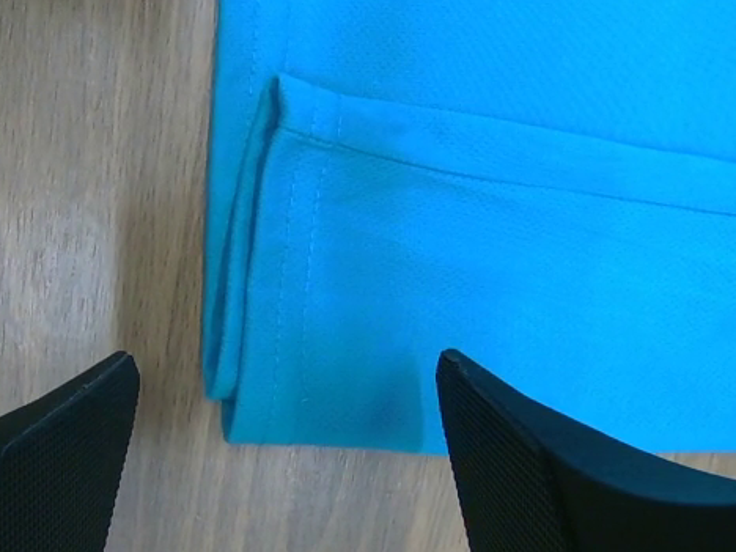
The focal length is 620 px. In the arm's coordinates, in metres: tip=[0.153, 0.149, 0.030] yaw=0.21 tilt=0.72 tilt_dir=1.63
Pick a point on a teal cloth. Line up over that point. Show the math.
Teal cloth: at (511, 142)
Going straight down, the gripper lands at: (277, 347)
Error right in the image: about 0.064 m
Error up in the image: about 0.054 m
Image right, in the arm's axes = (cos(yaw), sin(yaw)) = (cos(0.21), sin(0.21)) = (0.978, 0.208)
Image up, in the arm's axes = (-sin(yaw), cos(yaw)) = (-0.208, 0.978)
Move = error right * image right + error up * image up = 0.064 * (0.978, 0.208) + 0.054 * (-0.208, 0.978) = (0.051, 0.066) m
Target = tip + move = (0.153, 0.149) + (0.051, 0.066) = (0.204, 0.215) m
Length of the move = sqrt(0.051^2 + 0.066^2) = 0.083 m
Already lined up (within 0.02 m)? 0.083 >= 0.02, so no
